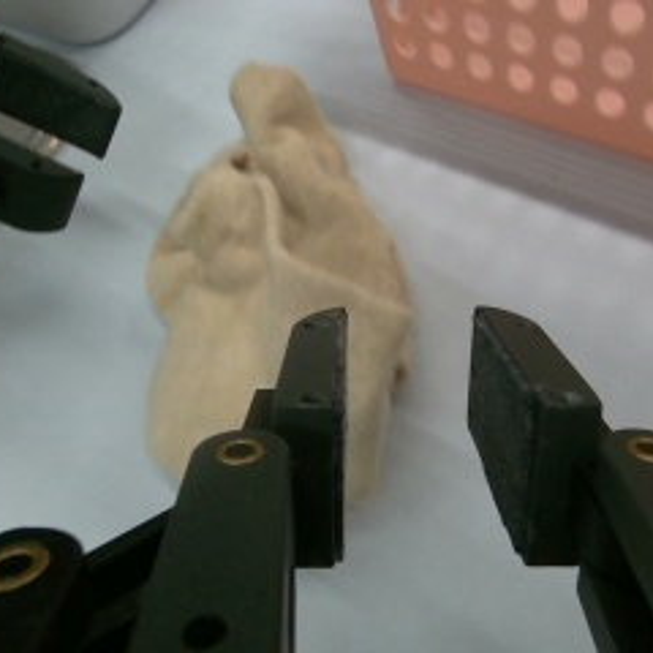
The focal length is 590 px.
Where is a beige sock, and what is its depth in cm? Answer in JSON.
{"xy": [273, 251], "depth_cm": 16.6}
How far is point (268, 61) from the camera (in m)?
0.26
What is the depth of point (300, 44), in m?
0.26
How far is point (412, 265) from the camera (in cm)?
19.8
